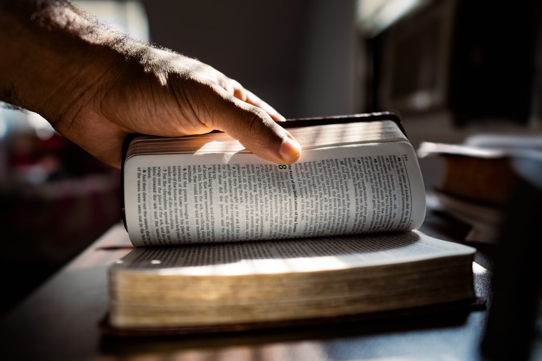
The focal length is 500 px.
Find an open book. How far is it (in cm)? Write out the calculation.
Position in the image: (279, 231)
Edge pixels: (130, 237), (472, 248)
Size in pixels = sqrt((472 - 130)^2 + (248 - 237)^2) = 342 px
True size ≈ 21.7 cm
Distance from the camera = focal length * true size / size in pixels = 500 * 21.7 / 342 = 31.7 cm
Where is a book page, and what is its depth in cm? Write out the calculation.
Position in the image: (289, 255)
Edge pixels: (113, 266), (470, 247)
Size in pixels = sqrt((470 - 113)^2 + (266 - 247)^2) = 358 px
True size ≈ 20.2 cm
Distance from the camera = focal length * true size / size in pixels = 500 * 20.2 / 358 = 28.2 cm
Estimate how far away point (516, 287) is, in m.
0.19
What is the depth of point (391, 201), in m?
0.33
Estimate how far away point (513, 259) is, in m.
0.19
